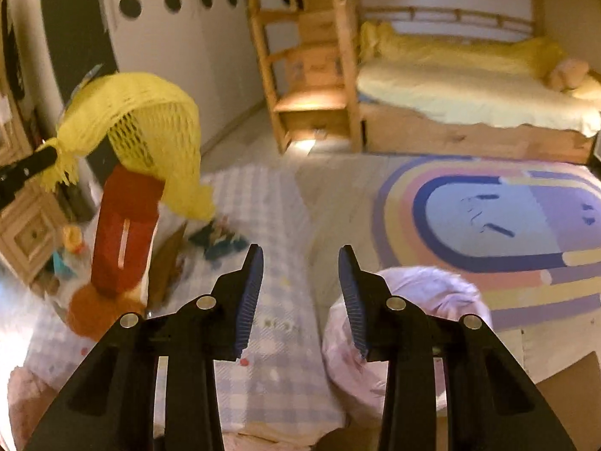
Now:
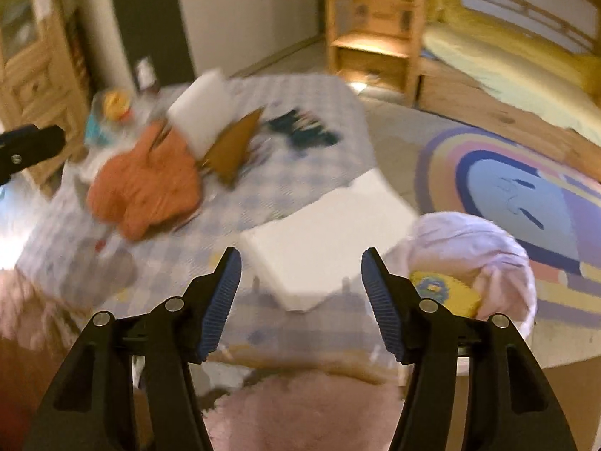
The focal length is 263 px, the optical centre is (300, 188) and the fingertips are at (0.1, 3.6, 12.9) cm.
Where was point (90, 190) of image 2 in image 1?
[67, 315]
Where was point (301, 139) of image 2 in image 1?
[215, 251]
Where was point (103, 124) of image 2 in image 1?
[65, 257]
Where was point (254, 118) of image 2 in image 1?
[178, 236]
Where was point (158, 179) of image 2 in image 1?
[110, 306]
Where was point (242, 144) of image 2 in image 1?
[170, 262]
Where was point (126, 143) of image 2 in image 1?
[84, 274]
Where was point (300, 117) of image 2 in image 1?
[215, 228]
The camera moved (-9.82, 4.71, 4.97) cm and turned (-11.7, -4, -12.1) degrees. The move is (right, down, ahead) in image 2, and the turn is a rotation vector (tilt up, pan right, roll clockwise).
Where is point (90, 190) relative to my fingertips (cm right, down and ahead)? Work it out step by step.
Match in image 1: (67, 315)
Lens distortion: too large to triangulate
Estimated depth ≈ 18.0 cm
Right of the camera ≈ -19.0 cm
Down from the camera ≈ 0.2 cm
From the fingertips = (right, down, depth) - fingertips = (-19.0, 0.2, 18.0) - (0.1, 3.6, 12.9) = (-19.1, -3.4, 5.1) cm
Between the fingers? no
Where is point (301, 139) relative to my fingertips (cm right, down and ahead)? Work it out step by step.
Match in image 1: (215, 251)
Lens distortion: too large to triangulate
Estimated depth ≈ 29.4 cm
Right of the camera = (x - centre x) × depth / focal length = (301 - 300) × 29.4 / 263 = 0.1 cm
Down from the camera = (y - centre y) × depth / focal length = (139 - 188) × 29.4 / 263 = -5.5 cm
From the fingertips = (right, down, depth) - fingertips = (0.1, -5.5, 29.4) - (0.1, 3.6, 12.9) = (0.0, -9.1, 16.5) cm
Between the fingers? no
